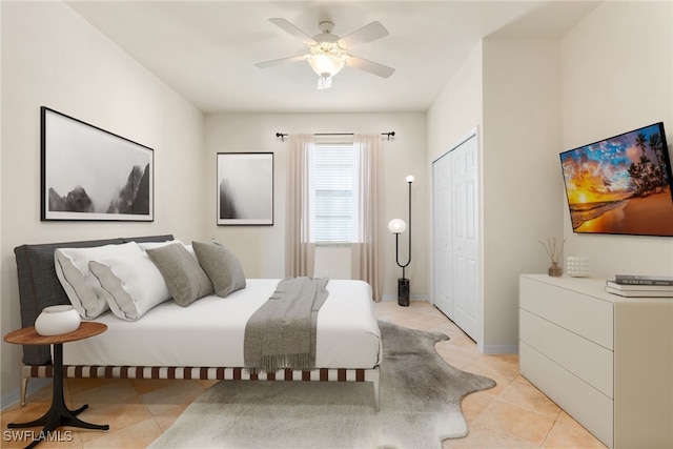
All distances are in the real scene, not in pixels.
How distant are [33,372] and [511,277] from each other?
3677mm

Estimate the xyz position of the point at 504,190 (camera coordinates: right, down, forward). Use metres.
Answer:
(1.55, -0.31, 2.95)

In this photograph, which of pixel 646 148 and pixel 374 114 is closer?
pixel 646 148

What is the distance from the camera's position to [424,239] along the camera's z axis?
496cm

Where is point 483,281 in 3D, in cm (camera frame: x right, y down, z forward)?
(137, 53, 298)

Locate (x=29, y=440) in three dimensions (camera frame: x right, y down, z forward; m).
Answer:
(-1.66, 1.16, 1.73)

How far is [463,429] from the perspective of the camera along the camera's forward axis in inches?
71.9

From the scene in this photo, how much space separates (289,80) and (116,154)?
199 cm

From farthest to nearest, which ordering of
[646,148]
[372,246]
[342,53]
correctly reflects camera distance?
[372,246]
[342,53]
[646,148]

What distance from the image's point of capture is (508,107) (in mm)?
2945

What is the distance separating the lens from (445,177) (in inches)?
163

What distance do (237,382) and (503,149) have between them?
2985mm

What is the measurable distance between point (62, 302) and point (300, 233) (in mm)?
3034

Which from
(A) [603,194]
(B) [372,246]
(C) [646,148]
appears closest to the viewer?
(C) [646,148]

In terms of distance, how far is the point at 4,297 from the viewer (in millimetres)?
2051

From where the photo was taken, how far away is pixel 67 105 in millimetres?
2496

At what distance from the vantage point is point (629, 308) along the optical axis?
1654mm

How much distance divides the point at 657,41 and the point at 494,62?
1.14m

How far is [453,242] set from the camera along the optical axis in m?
3.85

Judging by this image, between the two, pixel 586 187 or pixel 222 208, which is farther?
pixel 222 208

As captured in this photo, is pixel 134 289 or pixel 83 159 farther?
pixel 83 159

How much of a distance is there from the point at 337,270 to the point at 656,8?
4.04 metres

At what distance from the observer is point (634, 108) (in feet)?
7.20
